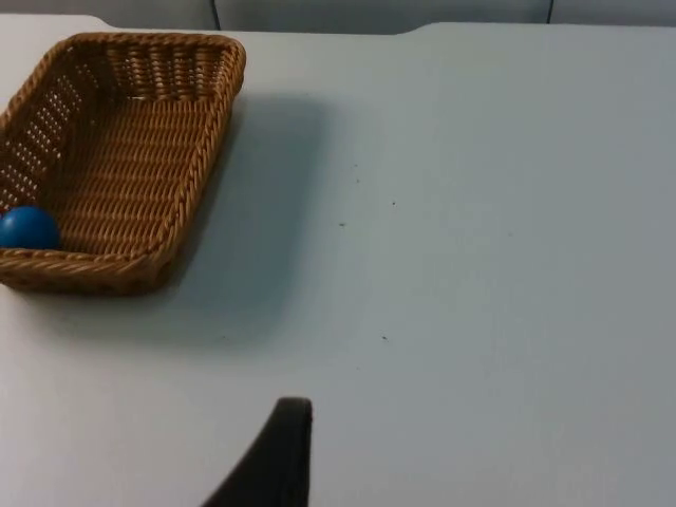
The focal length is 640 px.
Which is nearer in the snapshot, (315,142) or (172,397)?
(172,397)

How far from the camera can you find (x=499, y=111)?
23.89 inches

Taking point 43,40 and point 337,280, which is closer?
point 337,280

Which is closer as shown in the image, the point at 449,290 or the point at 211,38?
the point at 449,290

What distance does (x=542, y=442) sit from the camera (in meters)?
0.40

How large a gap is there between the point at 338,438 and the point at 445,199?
22.9 centimetres

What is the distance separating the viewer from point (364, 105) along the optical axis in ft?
2.05

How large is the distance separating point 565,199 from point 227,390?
0.31 m

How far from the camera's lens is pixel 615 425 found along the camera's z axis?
0.40 metres

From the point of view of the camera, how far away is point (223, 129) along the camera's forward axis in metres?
0.55

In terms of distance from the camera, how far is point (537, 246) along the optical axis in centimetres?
49.7

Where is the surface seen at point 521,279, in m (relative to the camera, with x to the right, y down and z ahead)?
(0.136, 0.006, 0.477)

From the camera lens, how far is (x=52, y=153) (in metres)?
0.58

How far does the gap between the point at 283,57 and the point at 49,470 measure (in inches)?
18.43

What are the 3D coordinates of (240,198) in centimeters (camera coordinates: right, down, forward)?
(-8.3, -6.3, 55.1)

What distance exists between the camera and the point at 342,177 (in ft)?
1.84

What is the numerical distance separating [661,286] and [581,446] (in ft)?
0.48
